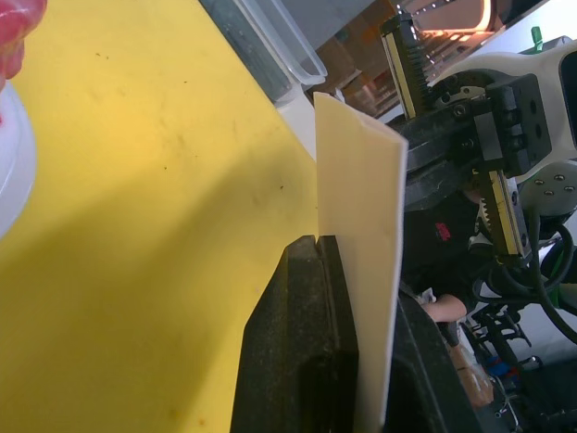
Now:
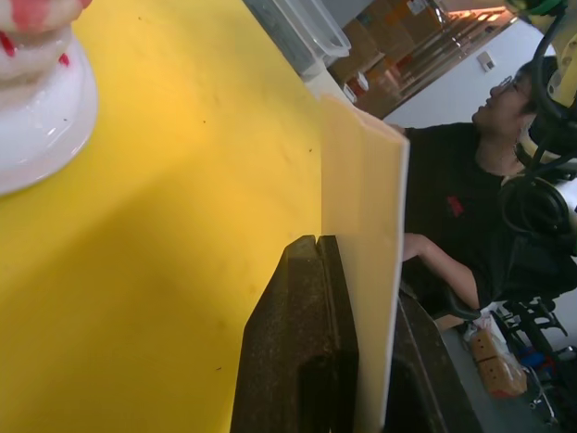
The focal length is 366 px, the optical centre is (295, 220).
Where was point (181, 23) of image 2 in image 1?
[149, 57]
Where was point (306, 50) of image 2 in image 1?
[282, 75]
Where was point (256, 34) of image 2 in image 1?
[229, 62]
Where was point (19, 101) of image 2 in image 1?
out of view
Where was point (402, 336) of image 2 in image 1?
on the gripper
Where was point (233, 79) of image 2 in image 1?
[202, 115]
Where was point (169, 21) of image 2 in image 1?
[135, 56]
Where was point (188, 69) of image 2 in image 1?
[153, 108]
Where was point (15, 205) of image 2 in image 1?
out of view
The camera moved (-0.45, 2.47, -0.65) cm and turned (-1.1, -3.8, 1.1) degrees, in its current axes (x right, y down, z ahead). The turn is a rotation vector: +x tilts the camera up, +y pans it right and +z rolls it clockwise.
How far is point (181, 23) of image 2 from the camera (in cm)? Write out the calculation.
In image 1: (149, 57)
Lens distortion: small
Without the rotation = (149, 57) rotated by (1.1, 3.8, -1.1) degrees = (172, 55)
Disparity in y = 55 − 23 = 32 px
Pixels from centre = 55 − 220 = -165 px
Depth = (focal length × move down − pixels from centre × move ahead) / disparity = (366 × 2.47 − (-165) × (-0.65)) / 32 = (904.02 − 107.25) / 32 = 796.77 / 32 = 24.9 cm
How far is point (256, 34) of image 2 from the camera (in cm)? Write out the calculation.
In image 1: (229, 62)
Lens distortion: small
Without the rotation = (229, 62) rotated by (1.1, 3.8, -1.1) degrees = (250, 56)
Disparity in y = 56 − 34 = 22 px
Pixels from centre = 56 − 220 = -164 px
Depth = (focal length × move down − pixels from centre × move ahead) / disparity = (366 × 2.47 − (-164) × (-0.65)) / 22 = (904.02 − 106.6) / 22 = 797.42 / 22 = 36.2 cm
